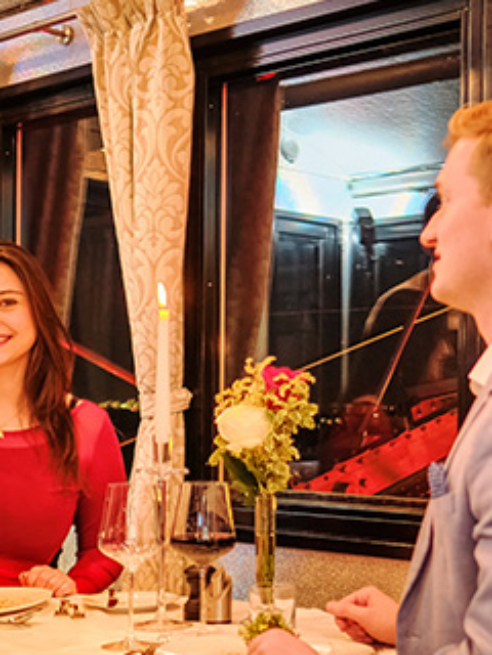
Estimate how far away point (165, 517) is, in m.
1.848
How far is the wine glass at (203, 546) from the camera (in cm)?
183.9
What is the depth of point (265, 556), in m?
2.020
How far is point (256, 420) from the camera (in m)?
2.024
